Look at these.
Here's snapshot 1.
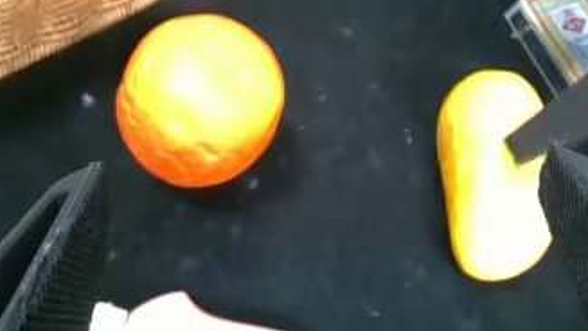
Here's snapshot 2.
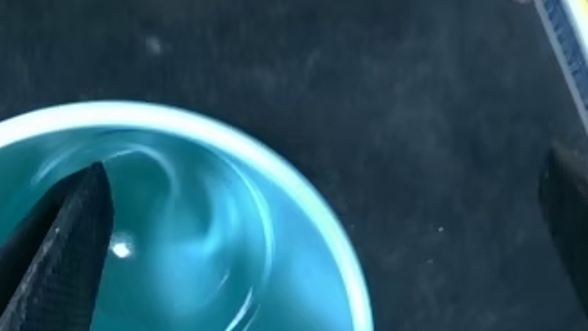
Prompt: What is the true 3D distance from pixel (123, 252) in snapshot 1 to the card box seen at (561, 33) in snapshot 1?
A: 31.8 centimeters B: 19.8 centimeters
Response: A: 31.8 centimeters

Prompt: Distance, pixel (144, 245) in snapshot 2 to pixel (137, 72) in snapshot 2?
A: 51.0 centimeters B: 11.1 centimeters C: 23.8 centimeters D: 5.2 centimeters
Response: D: 5.2 centimeters

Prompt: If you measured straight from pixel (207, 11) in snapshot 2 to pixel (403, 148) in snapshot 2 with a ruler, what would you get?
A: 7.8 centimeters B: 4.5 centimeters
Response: A: 7.8 centimeters

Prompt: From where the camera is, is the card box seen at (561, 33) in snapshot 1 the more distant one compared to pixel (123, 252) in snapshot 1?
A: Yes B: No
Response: A: Yes

